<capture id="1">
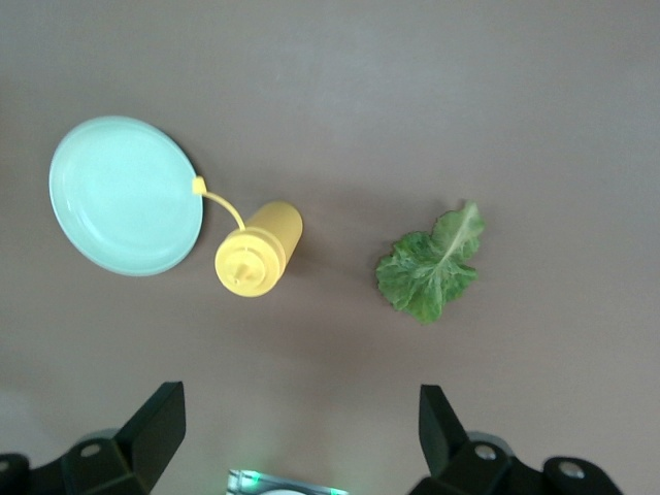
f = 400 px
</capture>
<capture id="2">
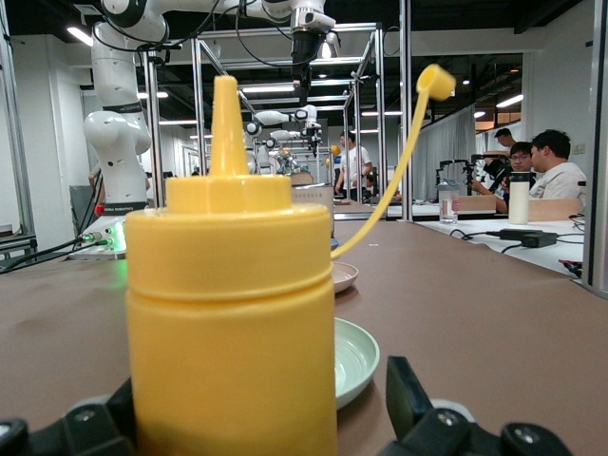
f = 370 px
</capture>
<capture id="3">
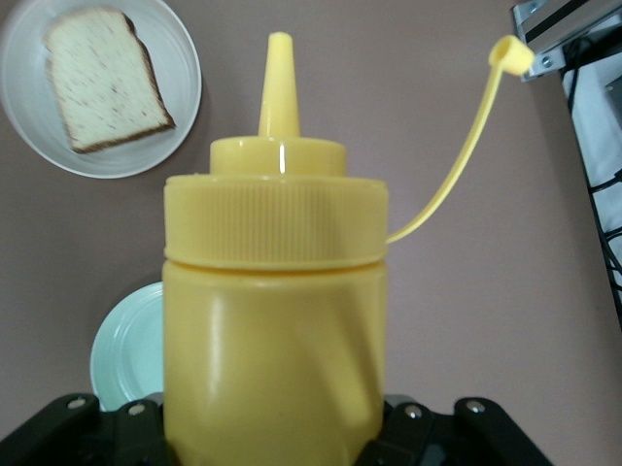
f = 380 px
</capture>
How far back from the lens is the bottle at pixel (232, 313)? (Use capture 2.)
About 9.1 cm
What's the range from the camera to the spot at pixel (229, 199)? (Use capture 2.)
About 9.6 cm
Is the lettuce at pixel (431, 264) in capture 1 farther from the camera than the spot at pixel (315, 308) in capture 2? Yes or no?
Yes
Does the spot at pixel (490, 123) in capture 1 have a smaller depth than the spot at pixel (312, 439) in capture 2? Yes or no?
No
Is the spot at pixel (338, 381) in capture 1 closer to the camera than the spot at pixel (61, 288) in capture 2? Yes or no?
Yes
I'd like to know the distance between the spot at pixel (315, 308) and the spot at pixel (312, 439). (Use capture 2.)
About 3.7 cm
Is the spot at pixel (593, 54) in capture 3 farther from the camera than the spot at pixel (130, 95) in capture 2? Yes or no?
No
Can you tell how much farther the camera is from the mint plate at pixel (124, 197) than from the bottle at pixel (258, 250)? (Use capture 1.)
About 15.9 cm
